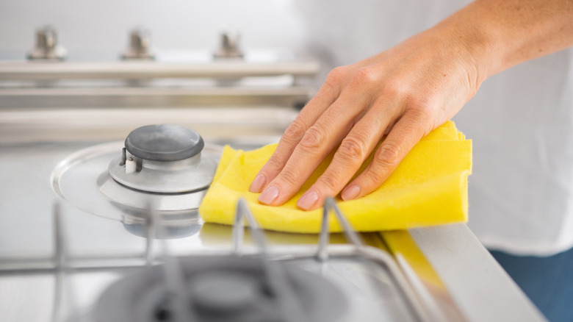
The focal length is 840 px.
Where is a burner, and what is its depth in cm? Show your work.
Position in the image: (141, 176)
Opposite edges: (53, 184), (216, 167)
Apparent size = √((216 - 53)² + (184 - 167)²) = 164 px
Real size ≈ 11.7 cm
Distance = focal length × real size / apparent size = 840 × 11.7 / 164 = 59.9 cm
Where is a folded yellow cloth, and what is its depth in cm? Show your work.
Position in the image: (377, 209)
Opposite edges: (203, 201), (466, 181)
Apparent size = √((466 - 203)² + (201 - 181)²) = 264 px
Real size ≈ 17.4 cm
Distance = focal length × real size / apparent size = 840 × 17.4 / 264 = 55.4 cm
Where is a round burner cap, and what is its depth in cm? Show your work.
Position in the image: (164, 142)
Opposite edges: (125, 142), (204, 143)
Apparent size = √((204 - 125)² + (143 - 142)²) = 79 px
Real size ≈ 5.6 cm
Distance = focal length × real size / apparent size = 840 × 5.6 / 79 = 59.5 cm
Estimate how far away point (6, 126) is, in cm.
73.2
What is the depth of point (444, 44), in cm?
66.2
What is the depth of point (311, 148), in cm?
60.9
